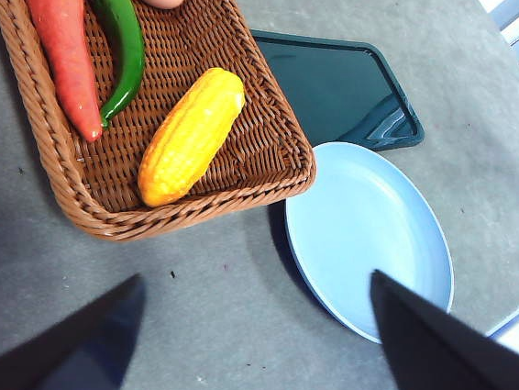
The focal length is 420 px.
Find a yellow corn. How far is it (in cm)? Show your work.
Position in the image: (191, 136)
Endpoints: (163, 122), (215, 154)
Size in the image = √((215 − 163)² + (154 − 122)²) = 61 px
Physical size ≈ 4.4 cm
Depth = focal length × physical size ÷ size in the image = 420 × 4.4 ÷ 61 = 30.3 cm
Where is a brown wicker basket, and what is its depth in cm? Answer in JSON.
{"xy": [279, 155], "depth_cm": 35.0}
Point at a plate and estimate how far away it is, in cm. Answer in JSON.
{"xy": [362, 228], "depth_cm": 42.5}
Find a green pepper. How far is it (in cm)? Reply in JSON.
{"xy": [117, 21], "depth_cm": 33.8}
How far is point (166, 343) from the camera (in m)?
0.281
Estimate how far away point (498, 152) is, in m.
0.659
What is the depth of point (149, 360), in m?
0.272
